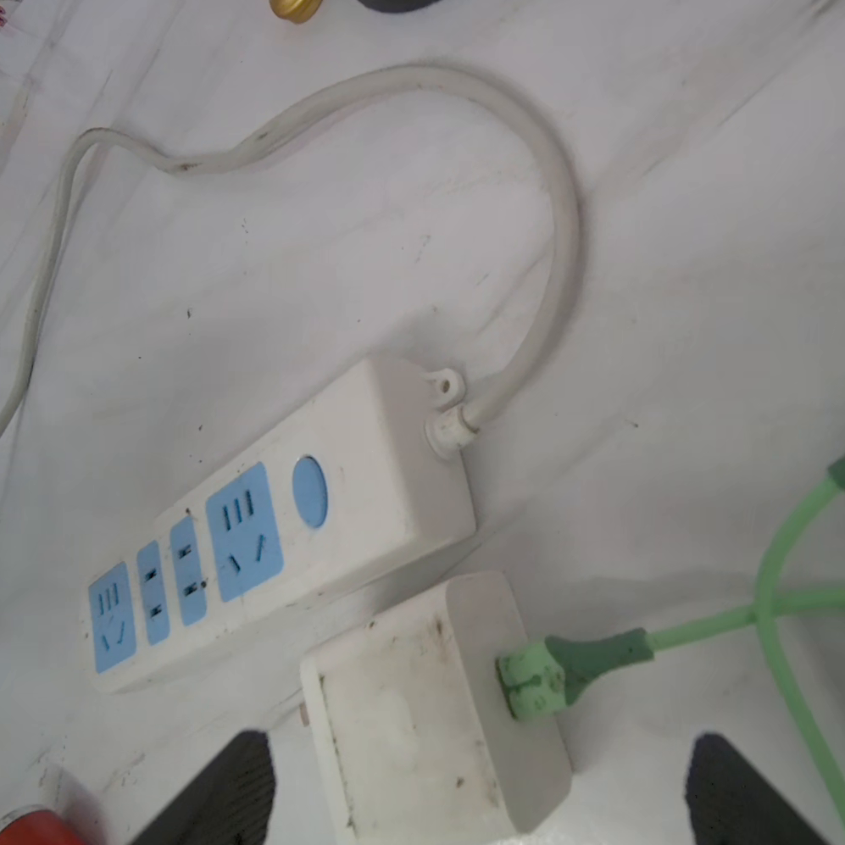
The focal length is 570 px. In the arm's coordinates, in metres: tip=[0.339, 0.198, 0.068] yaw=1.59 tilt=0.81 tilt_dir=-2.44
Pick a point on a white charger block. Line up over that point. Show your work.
White charger block: pixel (435, 722)
Where the gripper would land: (610, 698)
Gap right in the image ≈ -0.028 m
Gap up in the image ≈ -0.001 m
Image right, in the arm's axes = (cos(yaw), sin(yaw)) = (cos(1.59), sin(1.59)) = (-0.019, 1.000)
Image up, in the arm's axes = (-sin(yaw), cos(yaw)) = (-1.000, -0.019)
Move = gap right * image right + gap up * image up = -0.028 * (-0.019, 1.000) + (-0.001) * (-1.000, -0.019) = (0.002, -0.028) m
Goal = tip + move = (0.339, 0.198) + (0.002, -0.028) = (0.341, 0.170) m
Length of the move = sqrt(0.002^2 + (-0.028)^2) = 0.028 m
Lined up already (within 0.02 m)? 0.028 >= 0.02, so no
